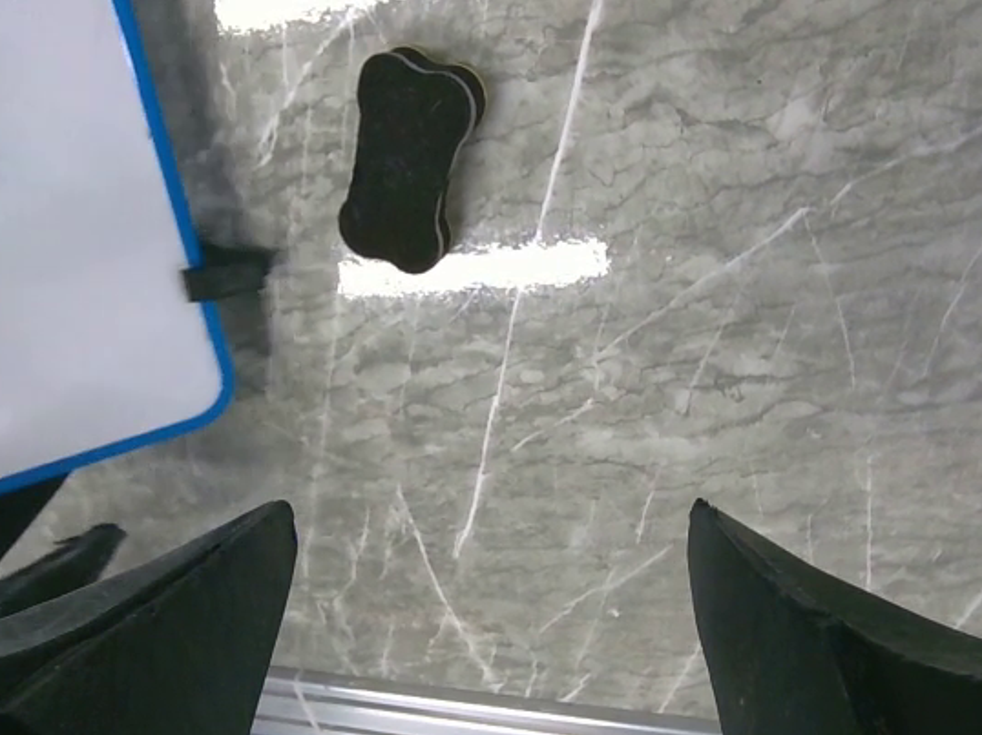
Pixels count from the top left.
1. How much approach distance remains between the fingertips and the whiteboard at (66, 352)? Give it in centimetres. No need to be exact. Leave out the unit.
11
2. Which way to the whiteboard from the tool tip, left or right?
left
